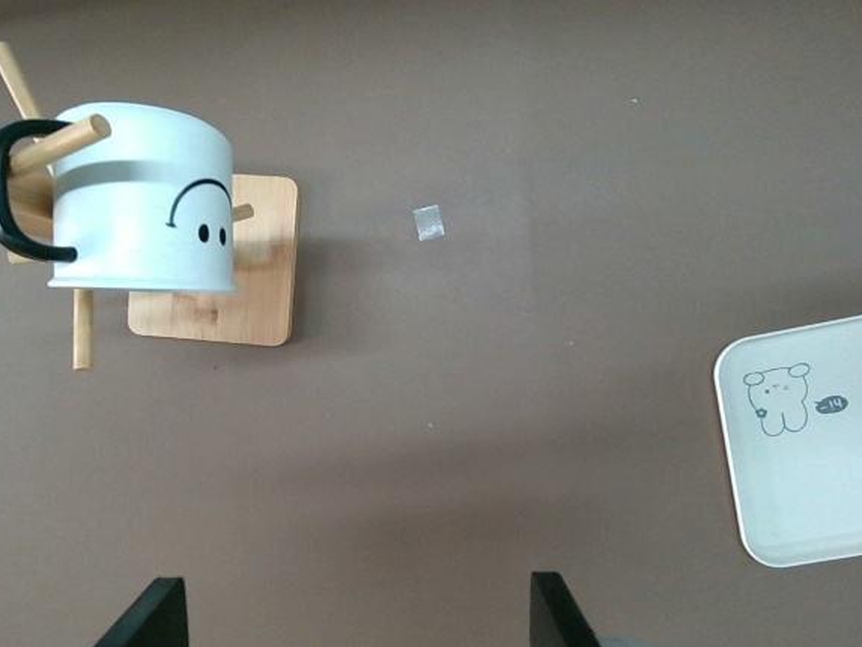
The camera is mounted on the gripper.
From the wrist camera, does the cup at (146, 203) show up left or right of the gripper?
Left, as far as I can tell.

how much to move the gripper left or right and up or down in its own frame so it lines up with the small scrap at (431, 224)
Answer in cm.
Go 4.0 cm to the right and 16.2 cm up.

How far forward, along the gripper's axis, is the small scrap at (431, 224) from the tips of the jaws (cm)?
40.0 cm or so.

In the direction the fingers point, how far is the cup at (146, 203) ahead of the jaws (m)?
Approximately 0.095 m.

